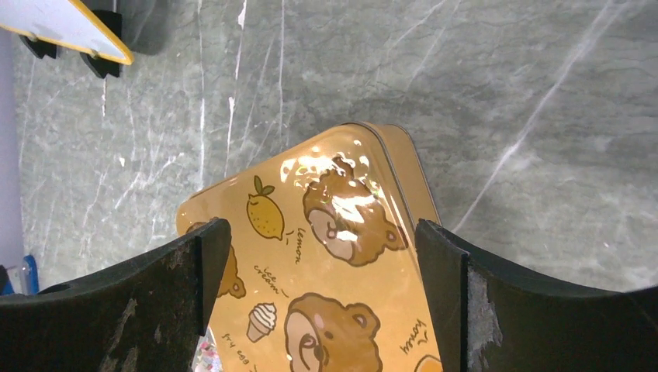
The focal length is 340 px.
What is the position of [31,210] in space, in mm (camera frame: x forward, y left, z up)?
(589, 538, -46)

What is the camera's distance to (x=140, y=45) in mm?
369

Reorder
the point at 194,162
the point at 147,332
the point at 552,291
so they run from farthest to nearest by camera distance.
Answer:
the point at 194,162, the point at 147,332, the point at 552,291

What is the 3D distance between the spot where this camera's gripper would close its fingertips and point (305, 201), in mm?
53

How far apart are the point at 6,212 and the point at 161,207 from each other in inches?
17.34

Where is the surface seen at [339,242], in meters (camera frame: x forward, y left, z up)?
(0.195, -0.003, -0.034)

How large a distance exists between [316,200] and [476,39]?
0.138 metres

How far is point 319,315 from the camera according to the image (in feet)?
0.698

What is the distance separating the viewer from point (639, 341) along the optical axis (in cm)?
4.7

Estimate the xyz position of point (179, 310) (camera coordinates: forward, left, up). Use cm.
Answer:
(10.4, 4.8, -3.9)

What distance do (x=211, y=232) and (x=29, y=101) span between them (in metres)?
0.613

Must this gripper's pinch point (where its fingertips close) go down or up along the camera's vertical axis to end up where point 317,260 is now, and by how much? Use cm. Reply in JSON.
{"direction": "down", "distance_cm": 2.7}

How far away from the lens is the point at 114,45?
1.038 ft

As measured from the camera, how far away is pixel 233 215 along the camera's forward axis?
23.3 centimetres

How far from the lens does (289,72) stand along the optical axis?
0.275 m

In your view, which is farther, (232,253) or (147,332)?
(232,253)

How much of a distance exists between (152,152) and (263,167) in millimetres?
242

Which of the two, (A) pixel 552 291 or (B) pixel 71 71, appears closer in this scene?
(A) pixel 552 291

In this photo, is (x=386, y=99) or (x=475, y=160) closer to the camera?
(x=475, y=160)

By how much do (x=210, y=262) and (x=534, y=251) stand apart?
18.5 centimetres

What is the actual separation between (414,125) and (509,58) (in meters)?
0.068

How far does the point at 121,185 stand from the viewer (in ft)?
1.404

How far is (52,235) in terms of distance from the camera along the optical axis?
55.8 cm

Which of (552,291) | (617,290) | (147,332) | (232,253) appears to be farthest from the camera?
(232,253)

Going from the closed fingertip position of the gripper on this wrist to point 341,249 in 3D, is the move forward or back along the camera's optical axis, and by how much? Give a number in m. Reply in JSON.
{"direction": "forward", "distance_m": 0.047}

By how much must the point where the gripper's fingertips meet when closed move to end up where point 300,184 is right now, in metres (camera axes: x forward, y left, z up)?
(0.049, 0.015, 0.019)

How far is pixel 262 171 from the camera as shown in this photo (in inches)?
8.25
